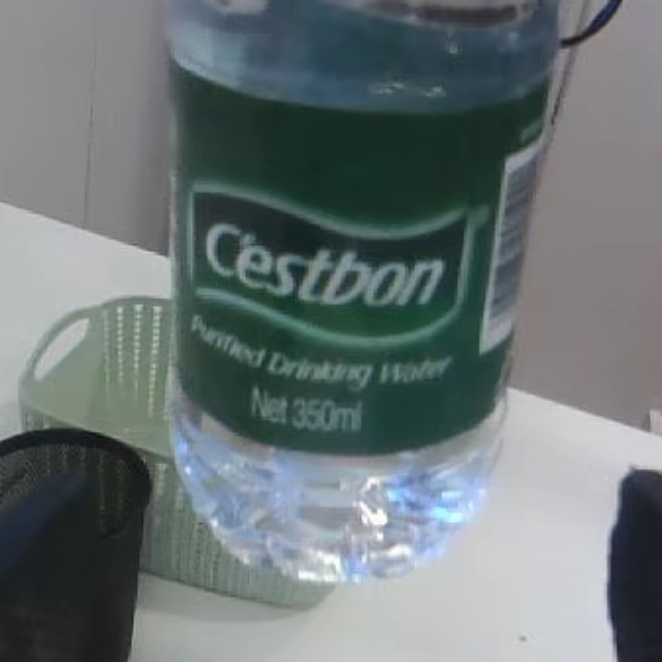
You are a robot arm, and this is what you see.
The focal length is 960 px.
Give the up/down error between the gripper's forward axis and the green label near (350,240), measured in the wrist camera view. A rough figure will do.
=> That's 0.02 metres up, gripper frame.
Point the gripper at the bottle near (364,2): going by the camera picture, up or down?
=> Looks like up.
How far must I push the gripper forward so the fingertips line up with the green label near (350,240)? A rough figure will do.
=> About 0.05 metres, forward only.
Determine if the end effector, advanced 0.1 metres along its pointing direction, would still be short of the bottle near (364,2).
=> no
